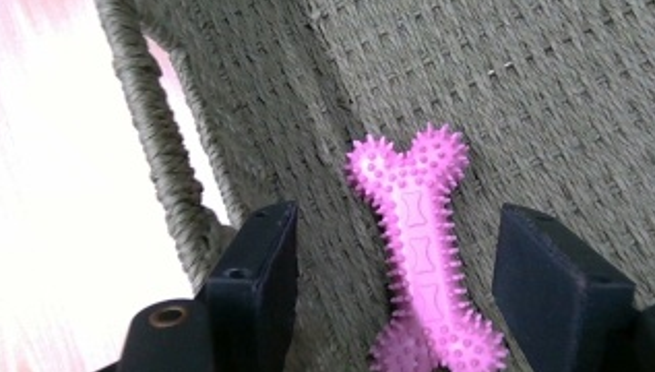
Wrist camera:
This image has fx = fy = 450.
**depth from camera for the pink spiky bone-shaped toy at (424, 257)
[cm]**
18.9cm.

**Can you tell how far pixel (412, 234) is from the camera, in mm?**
192mm.

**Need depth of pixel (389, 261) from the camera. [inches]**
7.7in.

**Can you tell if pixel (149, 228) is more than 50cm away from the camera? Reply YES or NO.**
NO.

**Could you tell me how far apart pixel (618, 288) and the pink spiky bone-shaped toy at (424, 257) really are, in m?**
0.124m.

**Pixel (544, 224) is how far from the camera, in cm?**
8.9cm.

